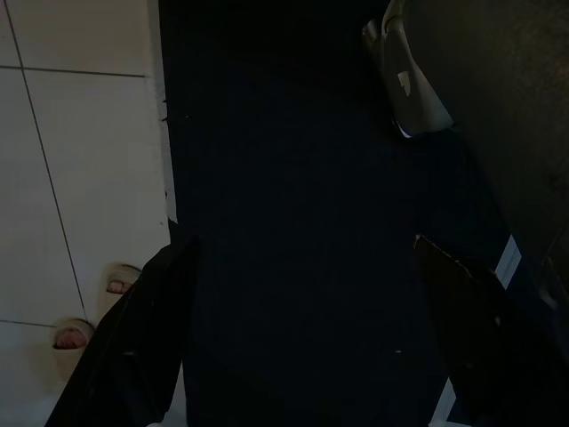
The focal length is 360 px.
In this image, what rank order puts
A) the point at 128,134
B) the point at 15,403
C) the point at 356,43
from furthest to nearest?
1. the point at 15,403
2. the point at 128,134
3. the point at 356,43

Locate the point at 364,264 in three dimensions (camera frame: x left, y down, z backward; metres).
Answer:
(-0.137, 0.090, -0.628)

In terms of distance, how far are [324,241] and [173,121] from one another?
1.031ft

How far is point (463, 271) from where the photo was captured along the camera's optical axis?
82mm

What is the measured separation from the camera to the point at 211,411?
2.669 ft

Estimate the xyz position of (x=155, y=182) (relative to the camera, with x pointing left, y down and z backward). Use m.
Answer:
(0.224, -0.052, -0.621)

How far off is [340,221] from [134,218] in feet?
1.215

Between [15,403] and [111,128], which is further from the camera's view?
[15,403]

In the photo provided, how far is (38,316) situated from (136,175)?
0.441 metres

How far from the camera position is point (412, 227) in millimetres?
592

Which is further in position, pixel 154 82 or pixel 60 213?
pixel 60 213

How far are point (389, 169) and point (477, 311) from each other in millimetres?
509

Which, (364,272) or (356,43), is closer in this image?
(356,43)

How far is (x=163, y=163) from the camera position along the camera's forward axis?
603 mm

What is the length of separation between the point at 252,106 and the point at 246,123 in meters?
0.027

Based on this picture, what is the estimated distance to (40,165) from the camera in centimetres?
64.3

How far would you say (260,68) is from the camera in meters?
0.526

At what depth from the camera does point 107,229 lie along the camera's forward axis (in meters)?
0.677

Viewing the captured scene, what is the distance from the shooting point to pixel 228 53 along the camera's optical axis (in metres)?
0.523

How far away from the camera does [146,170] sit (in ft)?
2.015

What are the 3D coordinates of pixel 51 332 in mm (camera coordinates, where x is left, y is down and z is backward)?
(525, 267, -805)

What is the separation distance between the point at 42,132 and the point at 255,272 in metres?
0.440

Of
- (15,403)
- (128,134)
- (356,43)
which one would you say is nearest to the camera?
(356,43)
